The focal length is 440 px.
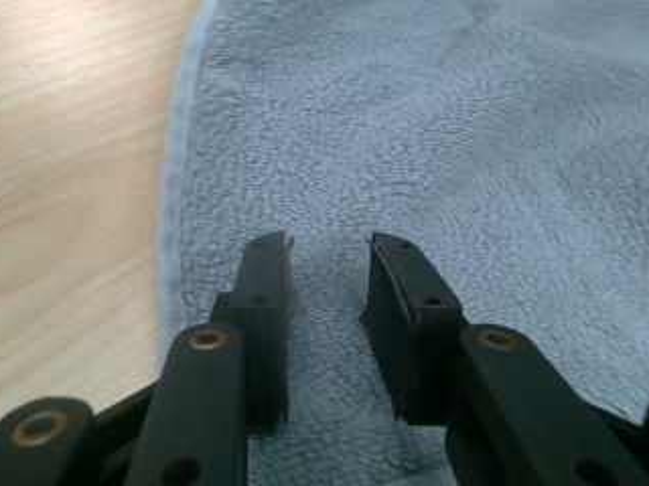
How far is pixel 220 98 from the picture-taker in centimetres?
12.7

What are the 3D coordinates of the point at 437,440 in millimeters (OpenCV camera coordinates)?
(22, 39, 88)

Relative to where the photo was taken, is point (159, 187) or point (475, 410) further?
point (159, 187)

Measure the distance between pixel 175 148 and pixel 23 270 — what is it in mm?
50

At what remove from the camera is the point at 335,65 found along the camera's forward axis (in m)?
0.15

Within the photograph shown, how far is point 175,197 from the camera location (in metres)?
0.10

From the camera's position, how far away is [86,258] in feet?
0.36

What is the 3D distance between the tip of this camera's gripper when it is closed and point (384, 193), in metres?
0.03

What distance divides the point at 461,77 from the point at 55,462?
0.544ft

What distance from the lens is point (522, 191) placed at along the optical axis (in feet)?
0.46

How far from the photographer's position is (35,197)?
11.5 centimetres

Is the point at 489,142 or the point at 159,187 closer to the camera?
the point at 159,187

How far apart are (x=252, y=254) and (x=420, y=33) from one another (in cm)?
13.2

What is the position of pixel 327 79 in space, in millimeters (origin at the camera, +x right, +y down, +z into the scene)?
(1, -54, 146)

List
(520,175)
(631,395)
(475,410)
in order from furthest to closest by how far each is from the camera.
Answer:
(520,175), (631,395), (475,410)

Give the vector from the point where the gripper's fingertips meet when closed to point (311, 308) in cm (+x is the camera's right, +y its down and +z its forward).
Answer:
(-0.3, 0.7, -1.7)

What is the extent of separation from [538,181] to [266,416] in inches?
4.60

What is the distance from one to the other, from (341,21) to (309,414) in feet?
0.47

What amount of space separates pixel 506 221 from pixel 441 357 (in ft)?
0.22

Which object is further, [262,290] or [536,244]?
[536,244]

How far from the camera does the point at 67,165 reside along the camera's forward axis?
0.400 feet

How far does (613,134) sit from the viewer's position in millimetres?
168

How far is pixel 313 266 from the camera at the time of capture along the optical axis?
10.2cm

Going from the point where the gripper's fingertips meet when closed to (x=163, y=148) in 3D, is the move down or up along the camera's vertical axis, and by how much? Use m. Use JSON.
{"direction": "up", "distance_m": 0.036}

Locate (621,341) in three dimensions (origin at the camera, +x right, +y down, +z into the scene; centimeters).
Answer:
(7.1, 2.4, 11.1)

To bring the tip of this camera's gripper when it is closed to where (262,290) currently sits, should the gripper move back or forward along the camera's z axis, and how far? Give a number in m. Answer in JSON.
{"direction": "back", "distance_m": 0.038}

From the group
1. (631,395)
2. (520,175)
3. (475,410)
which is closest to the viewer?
(475,410)
